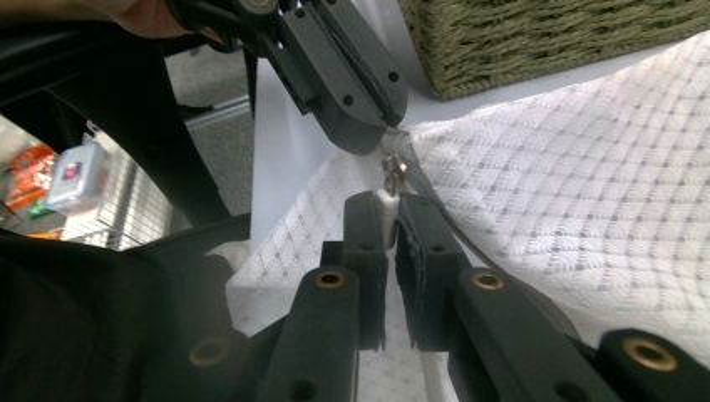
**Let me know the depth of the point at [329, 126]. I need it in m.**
about 0.11 meters

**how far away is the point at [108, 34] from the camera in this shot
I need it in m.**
about 0.25 meters

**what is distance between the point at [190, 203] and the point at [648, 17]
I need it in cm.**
about 44 centimeters

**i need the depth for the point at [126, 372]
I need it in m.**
about 0.22 meters

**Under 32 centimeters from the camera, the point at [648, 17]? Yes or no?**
yes

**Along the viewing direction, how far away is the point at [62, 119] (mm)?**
about 1121 millimeters

